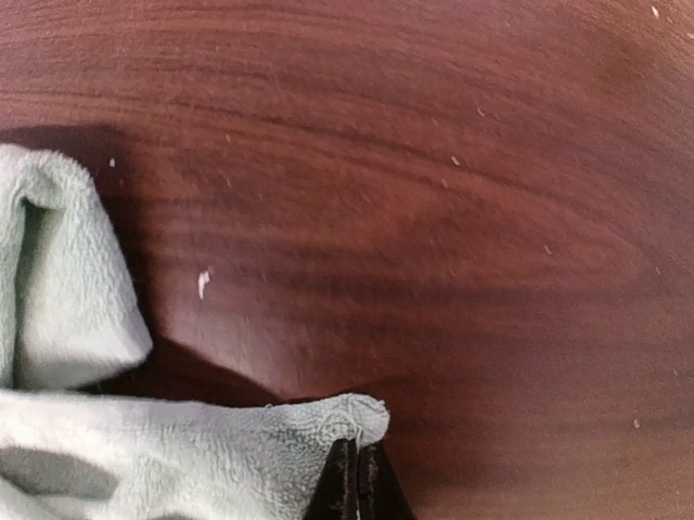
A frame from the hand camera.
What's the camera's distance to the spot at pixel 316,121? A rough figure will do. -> 9 centimeters.
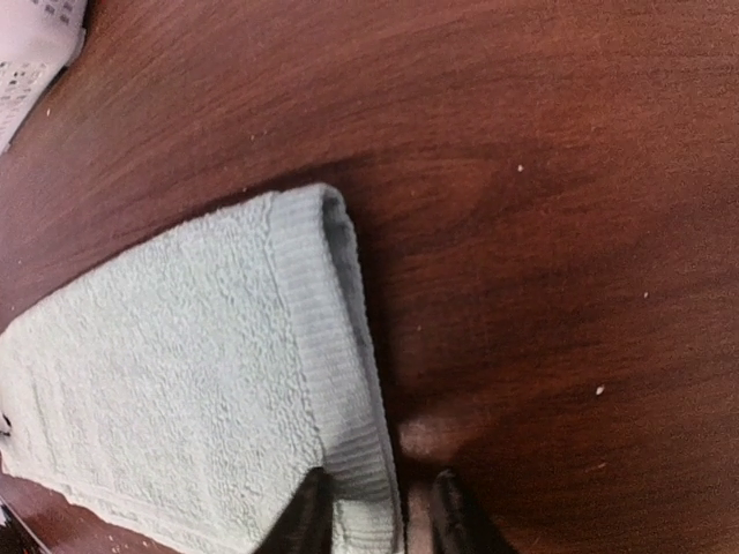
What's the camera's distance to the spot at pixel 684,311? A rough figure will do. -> 7 centimeters.
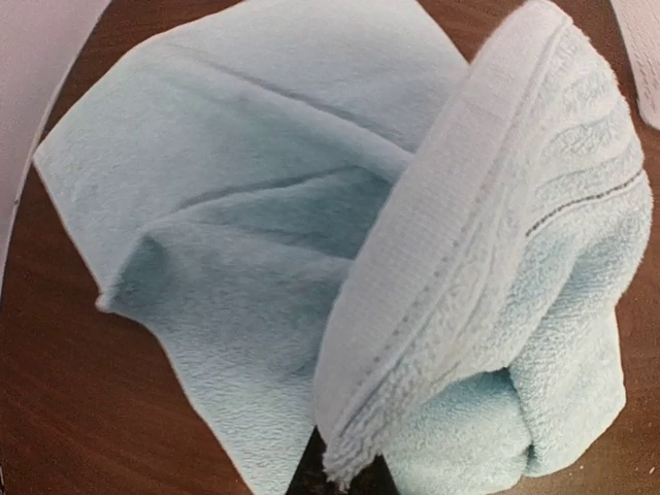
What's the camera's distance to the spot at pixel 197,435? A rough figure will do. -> 16 centimeters.
